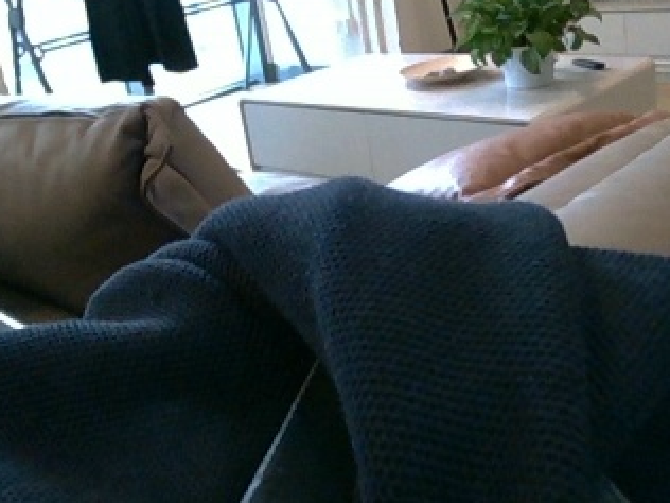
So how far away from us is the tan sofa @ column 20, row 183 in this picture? 70.1 cm
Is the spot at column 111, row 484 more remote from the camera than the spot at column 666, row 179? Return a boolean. False
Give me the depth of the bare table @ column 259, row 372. Bare table not visible
